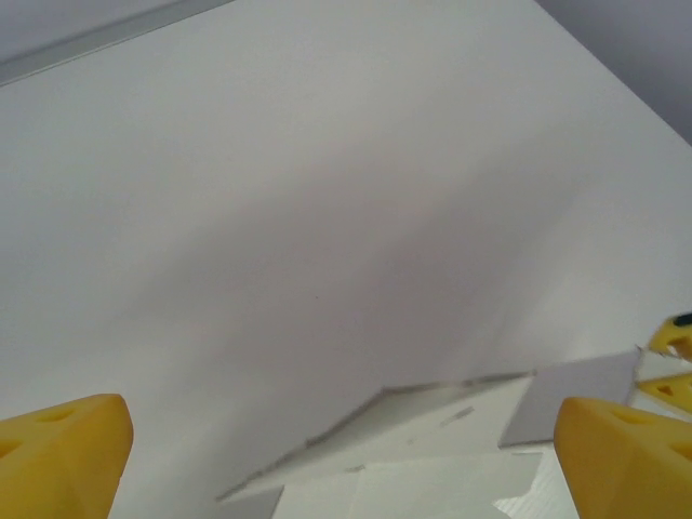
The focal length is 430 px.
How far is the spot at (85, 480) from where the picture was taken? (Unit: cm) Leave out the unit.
7.9

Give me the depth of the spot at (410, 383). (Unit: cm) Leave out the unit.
37.1

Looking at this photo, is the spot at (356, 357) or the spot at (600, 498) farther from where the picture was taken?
spot at (356, 357)

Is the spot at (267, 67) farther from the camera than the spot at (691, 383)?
yes

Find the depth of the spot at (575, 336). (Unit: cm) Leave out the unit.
42.7

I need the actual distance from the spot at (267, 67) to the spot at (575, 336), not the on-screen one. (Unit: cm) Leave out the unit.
43.7

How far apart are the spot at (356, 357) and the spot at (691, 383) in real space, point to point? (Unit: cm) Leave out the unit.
22.9

